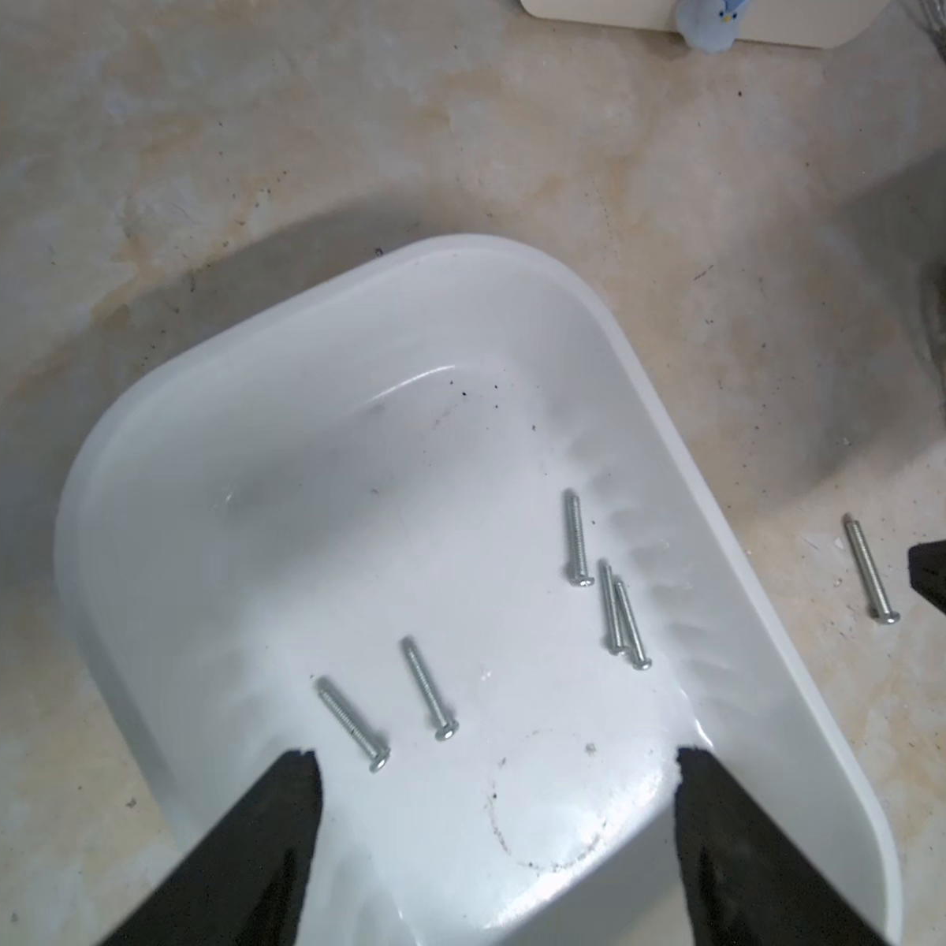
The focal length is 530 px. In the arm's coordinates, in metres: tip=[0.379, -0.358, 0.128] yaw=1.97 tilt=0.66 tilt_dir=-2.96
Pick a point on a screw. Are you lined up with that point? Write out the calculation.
Screw: pixel (375, 746)
Going straight down, the gripper lands at: (466, 669)
Gap right in the picture ≈ -0.033 m
Gap up in the picture ≈ -0.023 m
Picture right, in the arm's axes = (cos(yaw), sin(yaw)) = (cos(1.97), sin(1.97)) = (-0.389, 0.921)
Picture up, in the arm's axes = (-sin(yaw), cos(yaw)) = (-0.921, -0.389)
Move = gap right * picture right + gap up * picture up = -0.033 * (-0.389, 0.921) + (-0.023) * (-0.921, -0.389) = (0.034, -0.021) m
Goal = tip + move = (0.379, -0.358) + (0.034, -0.021) = (0.413, -0.379) m
Distance to move = sqrt(0.034^2 + (-0.021)^2) = 0.040 m
Lined up (within 0.02 m)? 0.040 >= 0.02, so no
